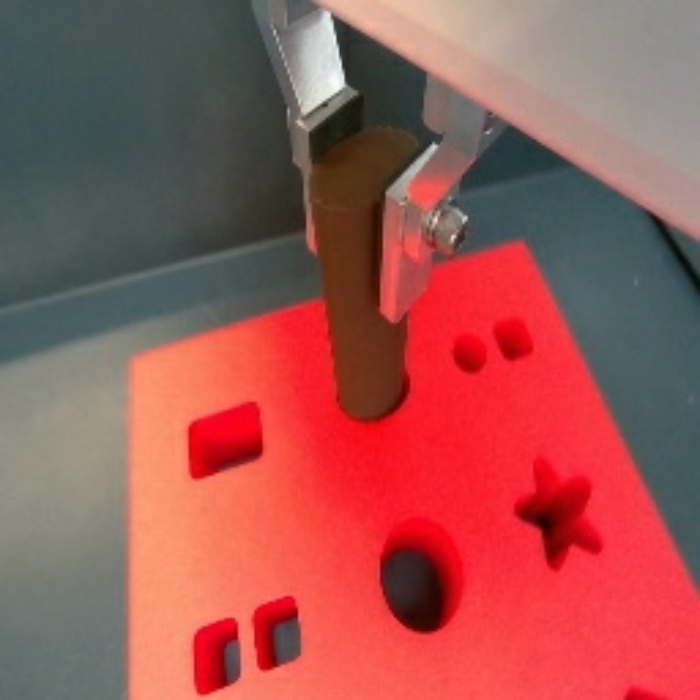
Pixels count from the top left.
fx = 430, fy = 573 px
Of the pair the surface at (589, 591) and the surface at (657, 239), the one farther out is the surface at (657, 239).
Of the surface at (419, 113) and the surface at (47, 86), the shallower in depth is the surface at (47, 86).
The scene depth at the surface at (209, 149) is 0.268 m.
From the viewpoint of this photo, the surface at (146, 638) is 0.171 m away.
